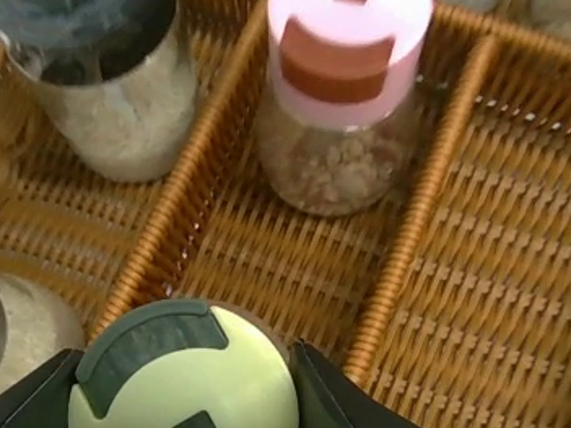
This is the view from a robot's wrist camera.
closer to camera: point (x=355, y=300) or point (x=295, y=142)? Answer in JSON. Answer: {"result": "point (x=295, y=142)"}
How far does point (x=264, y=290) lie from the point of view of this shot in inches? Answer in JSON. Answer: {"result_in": 10.8}
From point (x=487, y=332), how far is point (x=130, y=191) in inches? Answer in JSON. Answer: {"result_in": 6.5}
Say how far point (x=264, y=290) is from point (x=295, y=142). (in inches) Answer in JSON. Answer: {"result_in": 2.9}
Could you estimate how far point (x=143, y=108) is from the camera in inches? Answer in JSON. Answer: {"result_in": 9.2}
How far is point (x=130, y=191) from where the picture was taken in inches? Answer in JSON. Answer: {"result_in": 11.3}
